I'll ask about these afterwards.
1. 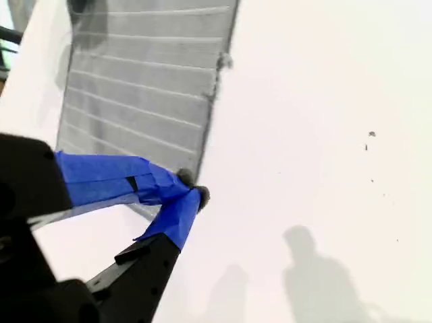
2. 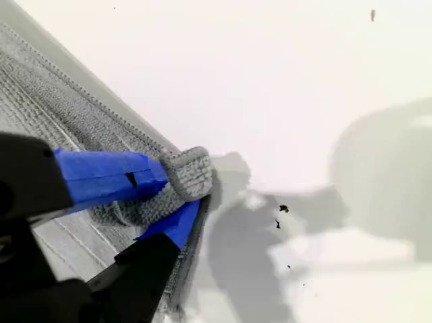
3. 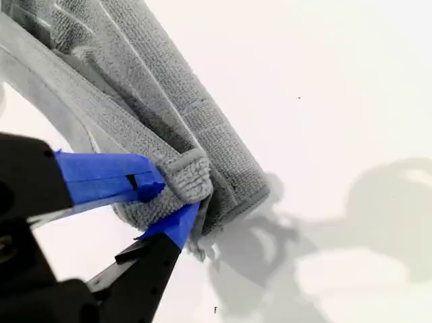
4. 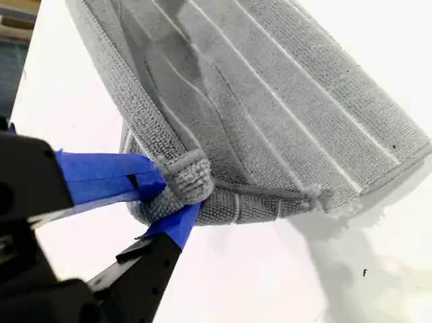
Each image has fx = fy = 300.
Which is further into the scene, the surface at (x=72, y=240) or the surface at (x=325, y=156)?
surface at (x=72, y=240)
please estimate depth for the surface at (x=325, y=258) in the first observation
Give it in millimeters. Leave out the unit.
210
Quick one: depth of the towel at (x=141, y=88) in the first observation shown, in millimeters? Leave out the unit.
359
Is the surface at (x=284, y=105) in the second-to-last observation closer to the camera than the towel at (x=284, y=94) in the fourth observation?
Yes
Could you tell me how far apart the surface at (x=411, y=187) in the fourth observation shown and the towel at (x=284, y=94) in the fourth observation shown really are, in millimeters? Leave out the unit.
96
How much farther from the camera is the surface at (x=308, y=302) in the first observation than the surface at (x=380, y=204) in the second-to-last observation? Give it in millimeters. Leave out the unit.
54
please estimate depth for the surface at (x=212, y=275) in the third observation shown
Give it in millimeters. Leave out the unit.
200
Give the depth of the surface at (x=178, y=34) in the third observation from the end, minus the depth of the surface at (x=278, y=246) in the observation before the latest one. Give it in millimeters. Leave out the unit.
-45
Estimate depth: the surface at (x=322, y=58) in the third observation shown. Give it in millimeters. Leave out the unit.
161
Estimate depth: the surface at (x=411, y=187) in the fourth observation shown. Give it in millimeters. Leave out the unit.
182
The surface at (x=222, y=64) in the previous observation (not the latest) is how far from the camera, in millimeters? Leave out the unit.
186
